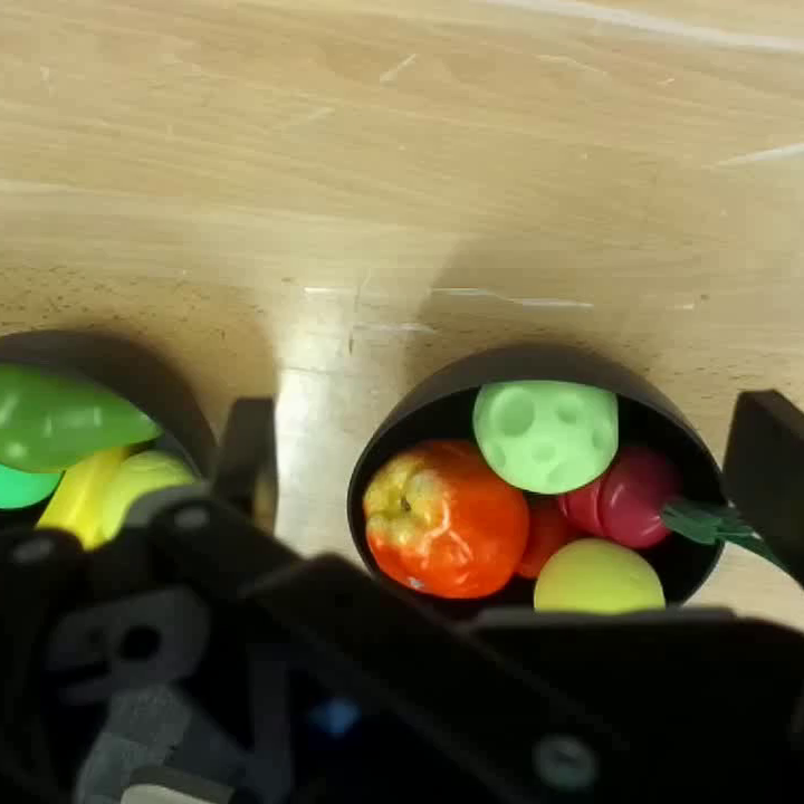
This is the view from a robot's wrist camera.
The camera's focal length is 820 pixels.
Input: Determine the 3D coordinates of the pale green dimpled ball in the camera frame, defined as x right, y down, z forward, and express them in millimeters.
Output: 71, 13, 355
